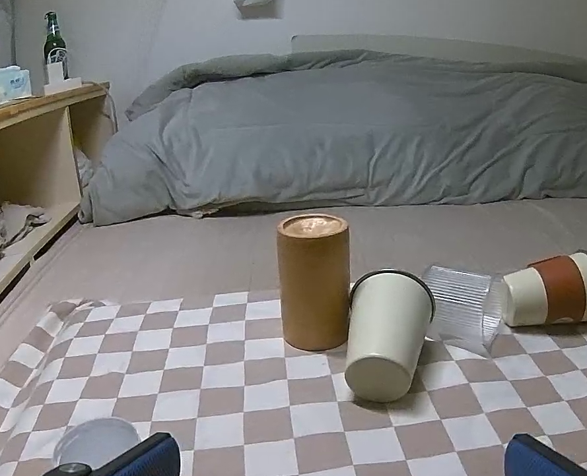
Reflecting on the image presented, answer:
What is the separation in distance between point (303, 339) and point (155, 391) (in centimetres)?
15.1

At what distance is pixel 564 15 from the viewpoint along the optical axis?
1385mm

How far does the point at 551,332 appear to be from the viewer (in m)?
0.47

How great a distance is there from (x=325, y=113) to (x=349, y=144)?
11.6 cm

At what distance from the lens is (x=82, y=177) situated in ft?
3.97

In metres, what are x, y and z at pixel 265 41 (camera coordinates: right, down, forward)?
(-0.091, -0.589, 1.392)

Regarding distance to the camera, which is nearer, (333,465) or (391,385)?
(333,465)

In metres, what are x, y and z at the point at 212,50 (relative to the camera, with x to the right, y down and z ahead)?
(-0.244, -0.564, 1.385)

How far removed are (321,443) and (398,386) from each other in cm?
7.9

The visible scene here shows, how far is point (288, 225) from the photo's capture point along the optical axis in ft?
1.57

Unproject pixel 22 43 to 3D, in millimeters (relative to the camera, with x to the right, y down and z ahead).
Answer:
(-855, -646, 1307)

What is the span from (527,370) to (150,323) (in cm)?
40.1

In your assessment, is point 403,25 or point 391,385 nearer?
point 391,385

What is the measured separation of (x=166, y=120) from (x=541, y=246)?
2.859 feet

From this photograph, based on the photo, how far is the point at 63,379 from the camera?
0.44 meters

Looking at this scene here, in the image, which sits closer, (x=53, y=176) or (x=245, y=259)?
(x=245, y=259)

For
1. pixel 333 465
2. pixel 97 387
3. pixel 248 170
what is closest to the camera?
pixel 333 465

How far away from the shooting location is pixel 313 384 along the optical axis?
42.0cm

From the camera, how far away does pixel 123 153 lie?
3.532 feet

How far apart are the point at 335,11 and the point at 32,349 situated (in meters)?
1.24

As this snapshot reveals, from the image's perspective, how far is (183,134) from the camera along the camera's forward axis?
1.11m

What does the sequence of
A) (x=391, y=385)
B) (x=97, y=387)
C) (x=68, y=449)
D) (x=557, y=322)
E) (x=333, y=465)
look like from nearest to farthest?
(x=68, y=449)
(x=333, y=465)
(x=391, y=385)
(x=97, y=387)
(x=557, y=322)

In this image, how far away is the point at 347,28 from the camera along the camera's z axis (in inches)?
54.78
